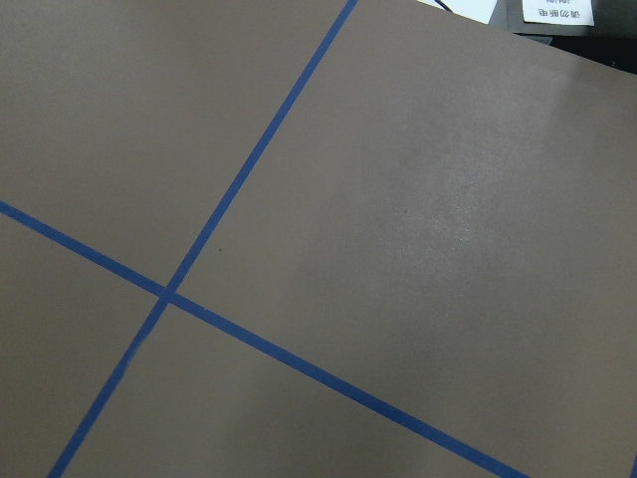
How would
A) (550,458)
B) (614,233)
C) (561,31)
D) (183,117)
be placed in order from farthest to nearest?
(561,31) → (183,117) → (614,233) → (550,458)

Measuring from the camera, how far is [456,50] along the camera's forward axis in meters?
0.478

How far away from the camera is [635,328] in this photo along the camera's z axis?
1.244 ft

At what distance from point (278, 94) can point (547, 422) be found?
0.383 metres

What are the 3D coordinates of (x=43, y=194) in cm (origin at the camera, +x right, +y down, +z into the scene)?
(-26.8, -4.1, 44.6)

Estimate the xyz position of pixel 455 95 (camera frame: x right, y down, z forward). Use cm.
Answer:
(13.7, -14.3, 46.0)

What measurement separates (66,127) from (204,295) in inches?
9.29

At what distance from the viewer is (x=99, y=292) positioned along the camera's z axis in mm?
411

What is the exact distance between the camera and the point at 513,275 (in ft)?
1.308

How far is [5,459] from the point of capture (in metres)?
0.369

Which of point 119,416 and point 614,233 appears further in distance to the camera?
point 614,233

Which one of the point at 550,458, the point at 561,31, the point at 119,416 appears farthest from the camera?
the point at 561,31

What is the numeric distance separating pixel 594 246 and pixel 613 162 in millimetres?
88

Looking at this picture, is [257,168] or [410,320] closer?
[410,320]

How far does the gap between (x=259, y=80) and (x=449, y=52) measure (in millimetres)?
200

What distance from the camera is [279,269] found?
41.0 cm

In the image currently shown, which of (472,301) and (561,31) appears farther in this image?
(561,31)

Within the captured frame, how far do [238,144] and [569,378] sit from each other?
359mm

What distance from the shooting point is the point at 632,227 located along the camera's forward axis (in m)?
0.407

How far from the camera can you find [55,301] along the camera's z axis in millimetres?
410

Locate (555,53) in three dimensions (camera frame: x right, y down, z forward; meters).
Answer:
(0.244, -0.189, 0.471)

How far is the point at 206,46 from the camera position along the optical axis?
0.495 metres

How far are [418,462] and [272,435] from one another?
11.6cm
